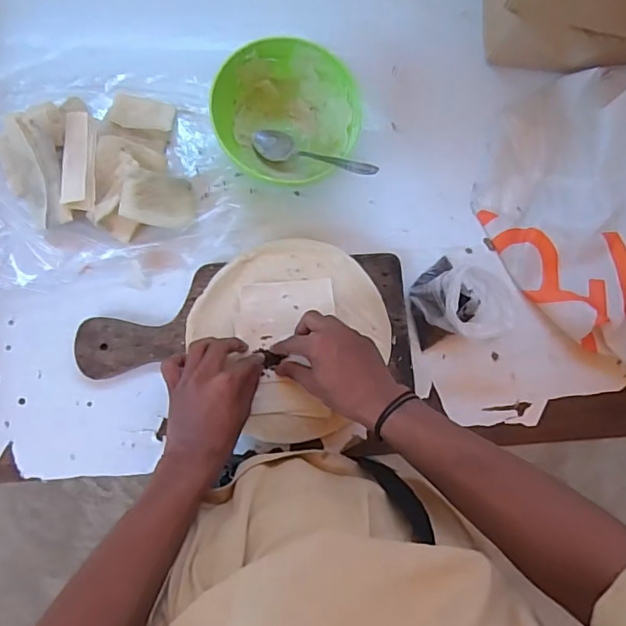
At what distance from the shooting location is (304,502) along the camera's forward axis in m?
0.402

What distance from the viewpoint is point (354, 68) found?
627mm

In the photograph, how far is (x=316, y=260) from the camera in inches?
22.55

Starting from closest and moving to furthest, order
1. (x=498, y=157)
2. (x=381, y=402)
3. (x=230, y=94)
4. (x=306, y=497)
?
(x=306, y=497) → (x=381, y=402) → (x=230, y=94) → (x=498, y=157)

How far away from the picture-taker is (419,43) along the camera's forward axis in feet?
2.097

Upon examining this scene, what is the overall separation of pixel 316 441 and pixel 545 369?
0.271 meters

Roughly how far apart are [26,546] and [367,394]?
1095 millimetres

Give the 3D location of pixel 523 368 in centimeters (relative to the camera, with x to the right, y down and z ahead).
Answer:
(23.8, 6.3, 60.0)

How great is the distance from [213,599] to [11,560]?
114.1 centimetres

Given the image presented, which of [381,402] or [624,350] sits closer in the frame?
[381,402]

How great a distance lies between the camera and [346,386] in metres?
0.476

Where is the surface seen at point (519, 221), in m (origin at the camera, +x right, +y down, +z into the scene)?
(0.243, -0.107, 0.623)

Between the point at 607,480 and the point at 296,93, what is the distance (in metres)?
1.293

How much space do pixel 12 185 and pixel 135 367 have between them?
229 mm

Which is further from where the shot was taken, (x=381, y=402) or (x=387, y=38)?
(x=387, y=38)

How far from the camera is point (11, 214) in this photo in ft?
1.834

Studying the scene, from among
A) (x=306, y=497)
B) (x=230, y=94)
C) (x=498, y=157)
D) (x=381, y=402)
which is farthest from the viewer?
(x=498, y=157)

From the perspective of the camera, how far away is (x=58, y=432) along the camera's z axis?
54.7cm

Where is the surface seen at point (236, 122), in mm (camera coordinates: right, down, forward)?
(-84, -208, 579)

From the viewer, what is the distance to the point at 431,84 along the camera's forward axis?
629 mm

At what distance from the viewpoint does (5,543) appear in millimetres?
1189

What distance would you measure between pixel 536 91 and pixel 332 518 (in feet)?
1.791

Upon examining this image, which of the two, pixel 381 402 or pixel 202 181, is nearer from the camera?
pixel 381 402
